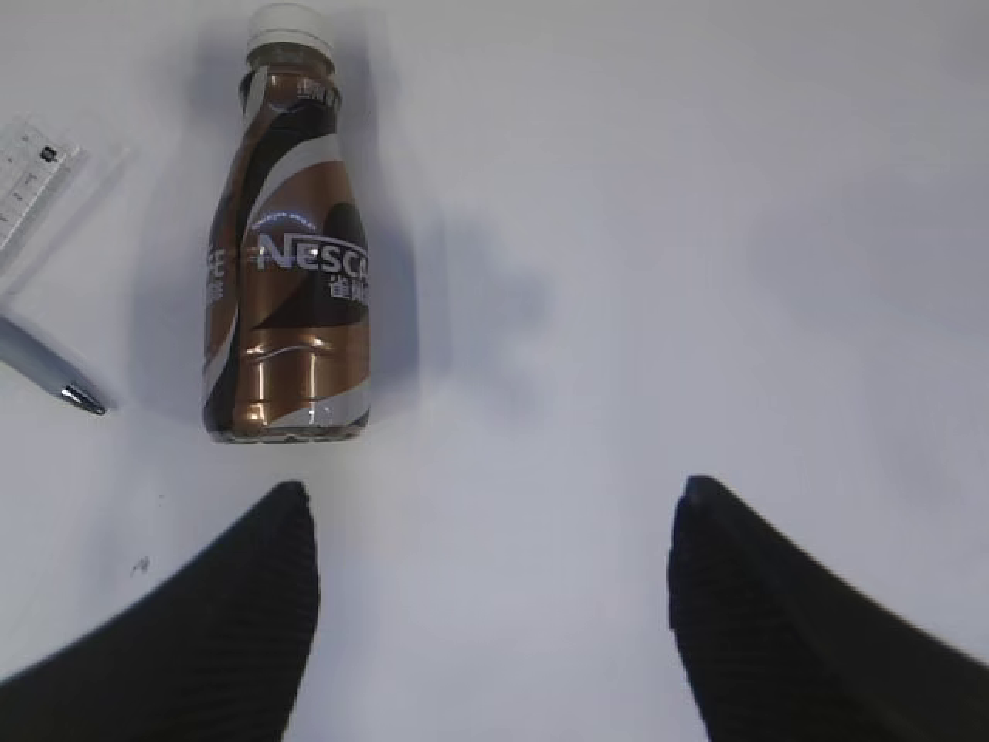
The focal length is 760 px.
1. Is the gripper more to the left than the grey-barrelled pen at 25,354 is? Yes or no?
no
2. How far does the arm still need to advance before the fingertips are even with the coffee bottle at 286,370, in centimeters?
About 12.7 centimeters, forward only.
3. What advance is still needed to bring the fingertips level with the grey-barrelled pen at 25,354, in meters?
Roughly 0.172 meters.
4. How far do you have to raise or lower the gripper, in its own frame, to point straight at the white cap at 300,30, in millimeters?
Move 61 millimeters up.
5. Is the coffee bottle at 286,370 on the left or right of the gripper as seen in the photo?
Left, no doubt.
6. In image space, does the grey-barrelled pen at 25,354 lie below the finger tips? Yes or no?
No.
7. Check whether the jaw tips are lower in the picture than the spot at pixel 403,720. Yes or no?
No.
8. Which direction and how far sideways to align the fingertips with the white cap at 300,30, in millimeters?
It's 67 millimeters left.
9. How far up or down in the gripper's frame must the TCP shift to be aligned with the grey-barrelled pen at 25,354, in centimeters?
Go 5.4 centimeters down.
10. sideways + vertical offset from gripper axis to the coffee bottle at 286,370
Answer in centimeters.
Go 6.5 centimeters left and 3.9 centimeters down.
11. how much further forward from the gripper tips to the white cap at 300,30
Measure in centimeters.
The white cap at 300,30 is 21.2 centimeters ahead.
